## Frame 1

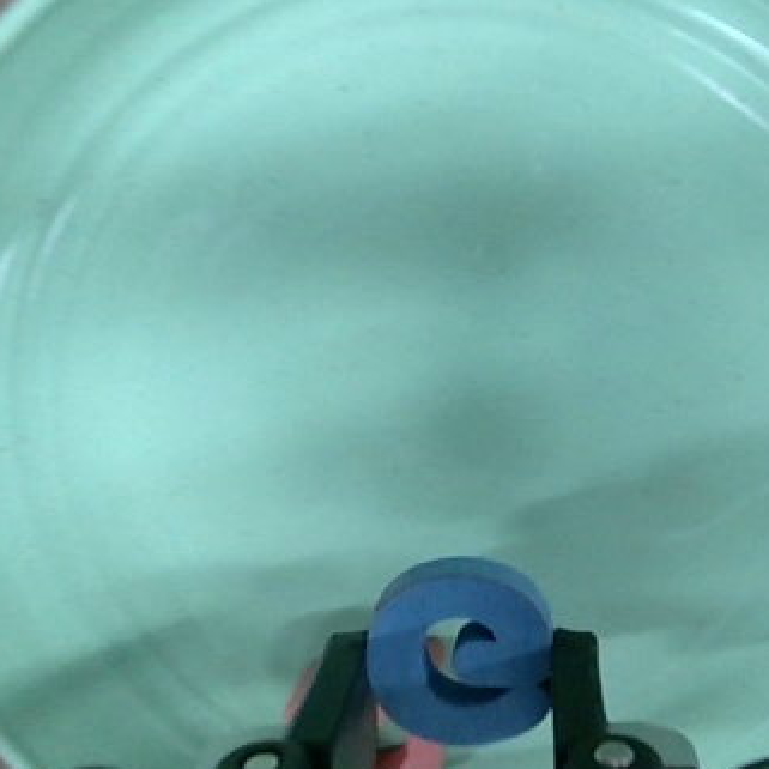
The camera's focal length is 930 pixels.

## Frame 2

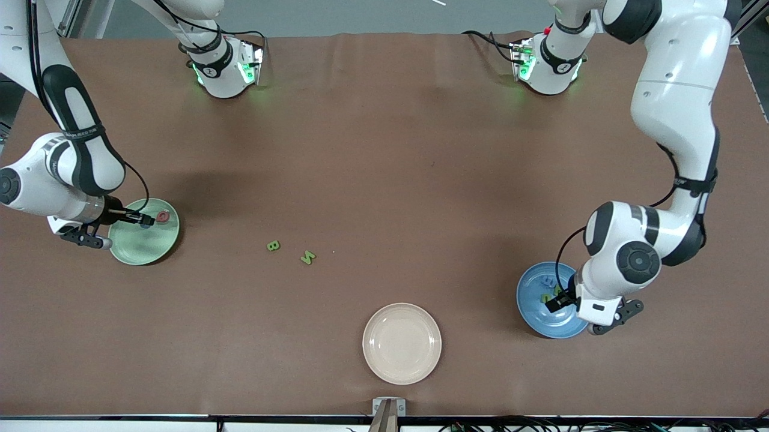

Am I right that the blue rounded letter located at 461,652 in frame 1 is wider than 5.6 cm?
Nope.
